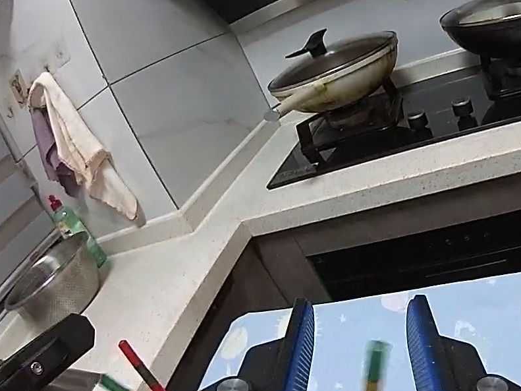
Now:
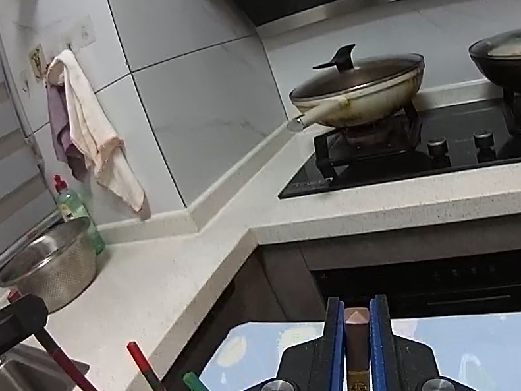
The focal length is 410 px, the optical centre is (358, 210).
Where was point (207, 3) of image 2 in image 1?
[177, 7]
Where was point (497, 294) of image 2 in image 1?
[493, 259]
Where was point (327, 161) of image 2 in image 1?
[311, 147]
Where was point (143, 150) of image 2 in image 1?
[131, 159]
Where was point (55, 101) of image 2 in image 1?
[40, 123]
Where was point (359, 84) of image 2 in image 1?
[334, 67]
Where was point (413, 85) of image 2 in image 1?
[388, 62]
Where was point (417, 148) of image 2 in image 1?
[399, 123]
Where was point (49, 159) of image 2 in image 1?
[41, 180]
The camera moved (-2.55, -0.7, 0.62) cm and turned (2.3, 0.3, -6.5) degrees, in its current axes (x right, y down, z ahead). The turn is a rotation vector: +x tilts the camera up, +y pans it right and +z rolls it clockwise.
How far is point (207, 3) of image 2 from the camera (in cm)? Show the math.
Match in image 1: (177, 7)
Lens distortion: too large to triangulate
Depth ~ 90.7 cm
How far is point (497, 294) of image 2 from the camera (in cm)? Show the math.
Match in image 1: (493, 259)
Lens distortion: too large to triangulate
Depth ~ 72.6 cm
